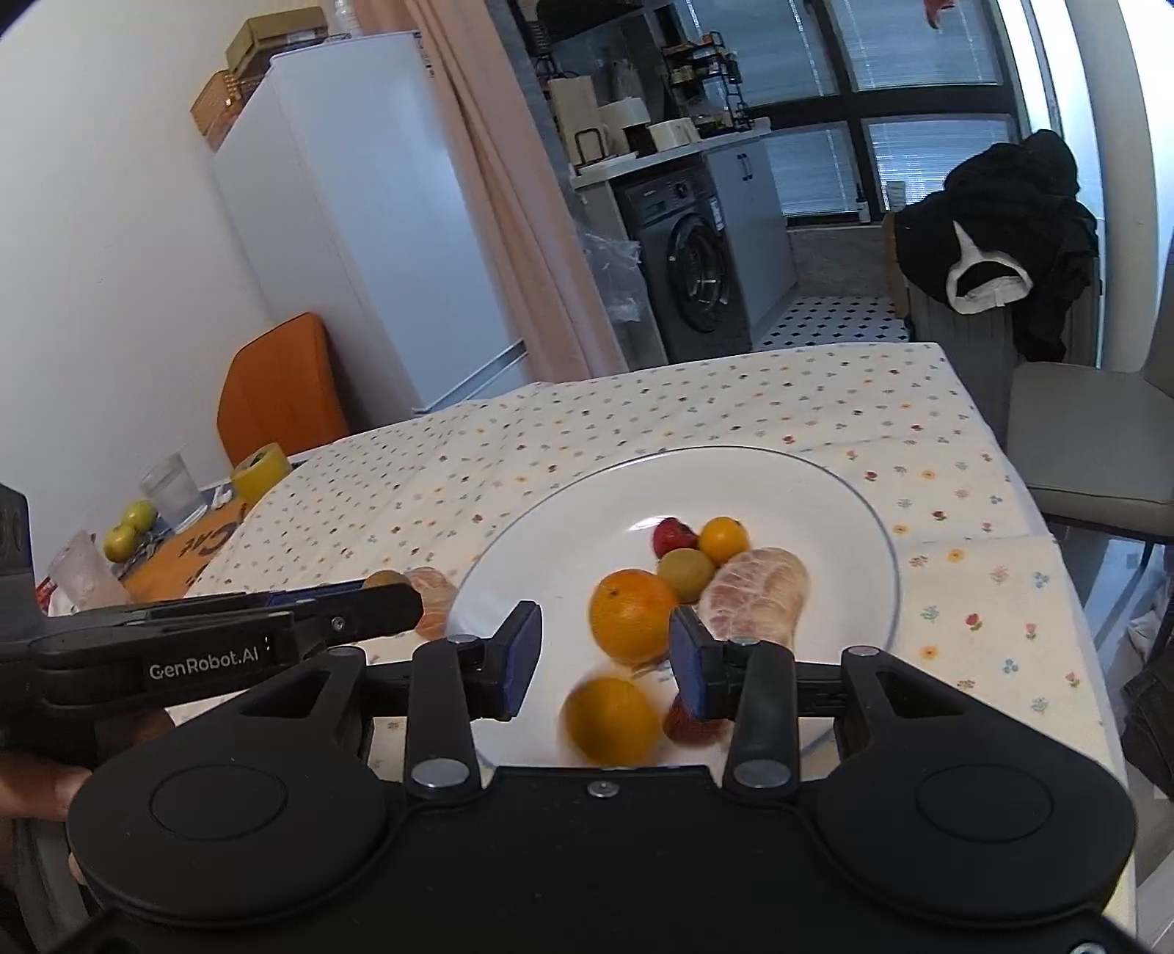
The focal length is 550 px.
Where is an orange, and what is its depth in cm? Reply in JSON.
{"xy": [629, 607], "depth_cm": 22.6}
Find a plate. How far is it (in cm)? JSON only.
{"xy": [593, 528], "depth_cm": 30.6}
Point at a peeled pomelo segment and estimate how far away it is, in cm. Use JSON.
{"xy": [756, 597], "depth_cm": 22.6}
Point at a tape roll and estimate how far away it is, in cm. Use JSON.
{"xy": [263, 468], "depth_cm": 57.4}
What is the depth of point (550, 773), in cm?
5.8
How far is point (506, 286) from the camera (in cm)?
121.2
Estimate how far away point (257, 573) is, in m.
0.44
